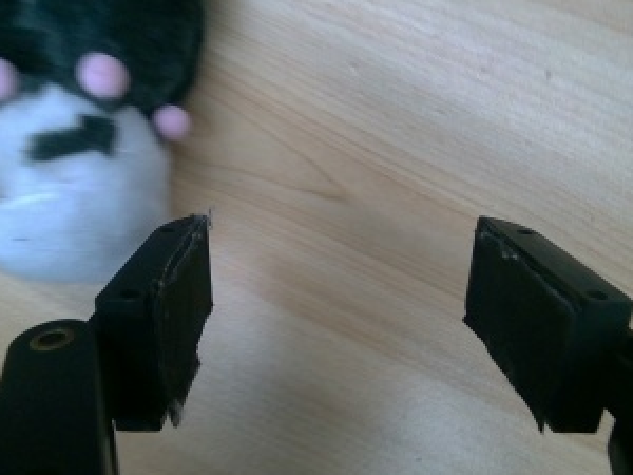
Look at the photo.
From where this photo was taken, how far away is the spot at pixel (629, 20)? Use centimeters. 14.5
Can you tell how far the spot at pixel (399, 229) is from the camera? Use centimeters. 15.1
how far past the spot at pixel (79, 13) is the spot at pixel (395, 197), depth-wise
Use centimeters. 4.7
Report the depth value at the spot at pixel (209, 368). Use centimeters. 15.6
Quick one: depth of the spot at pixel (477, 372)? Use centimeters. 15.4
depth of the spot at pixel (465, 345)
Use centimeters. 15.4
